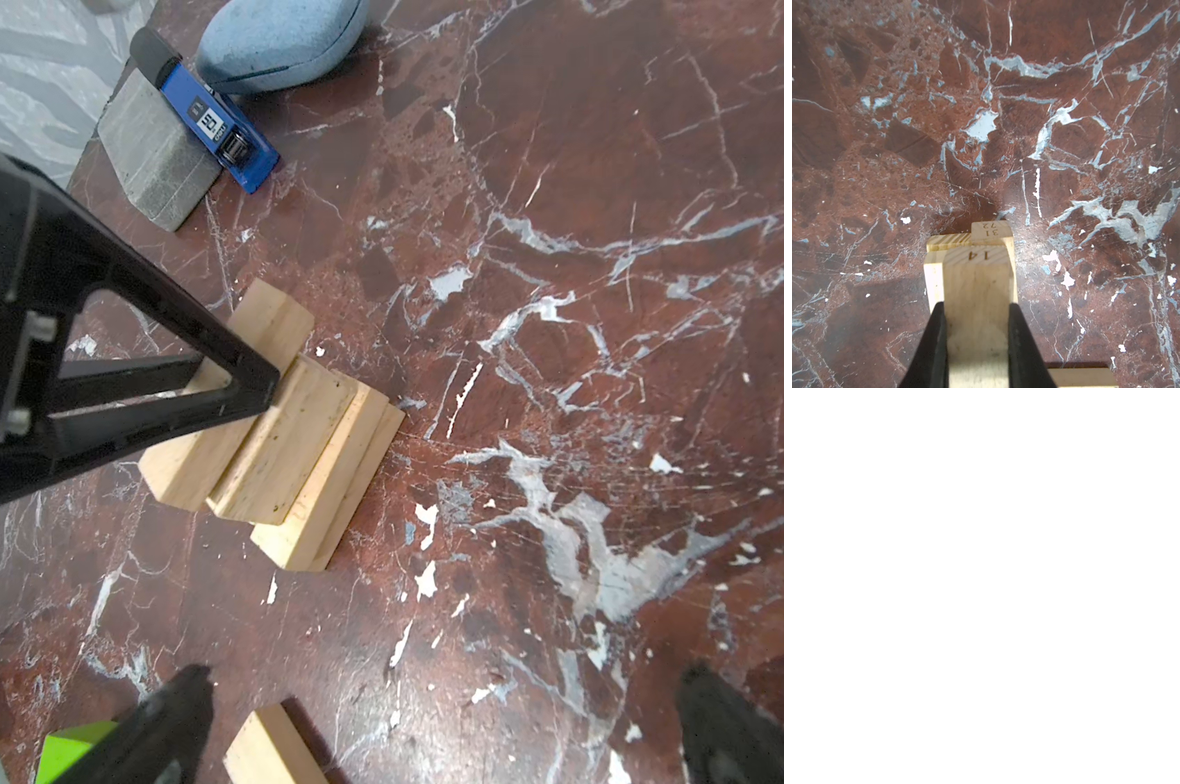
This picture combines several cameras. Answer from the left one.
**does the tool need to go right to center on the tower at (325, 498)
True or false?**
false

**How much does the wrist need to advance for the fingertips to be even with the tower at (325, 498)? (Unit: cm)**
Projected onto the approach axis, the distance from the fingertips to the tower at (325, 498) comes to 9.5 cm.

